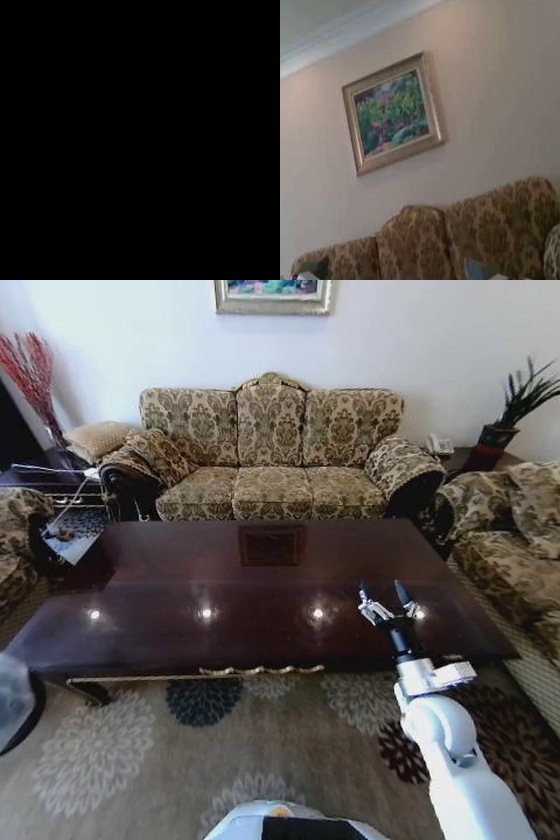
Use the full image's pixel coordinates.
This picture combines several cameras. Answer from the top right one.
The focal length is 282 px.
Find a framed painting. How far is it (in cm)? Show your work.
Location: (394, 113)
Opposite edges: (349, 129), (436, 96)
Size in pixels = sqrt((436 - 349)**2 + (129 - 96)**2) = 93 px
Actual size ~ 80.5 cm
Depth = focal length * actual size / size in pixels = 282 * 80.5 / 93 = 244.1 cm
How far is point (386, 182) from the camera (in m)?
2.455
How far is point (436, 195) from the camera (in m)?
2.346
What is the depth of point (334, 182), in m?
2.560
